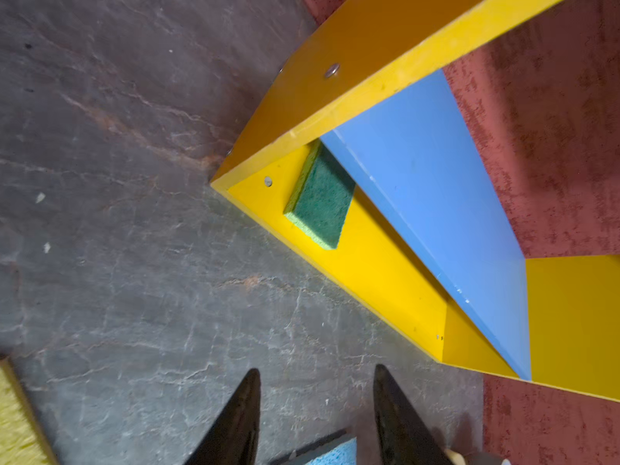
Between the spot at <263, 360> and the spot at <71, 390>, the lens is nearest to the spot at <71, 390>.
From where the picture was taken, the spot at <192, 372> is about 0.21 metres away.
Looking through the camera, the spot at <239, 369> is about 0.24 metres away.
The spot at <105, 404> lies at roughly 0.18 metres from the camera.
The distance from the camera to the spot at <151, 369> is 0.19 metres.
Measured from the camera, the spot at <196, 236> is 0.23 metres away.
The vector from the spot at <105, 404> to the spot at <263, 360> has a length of 0.12 metres.
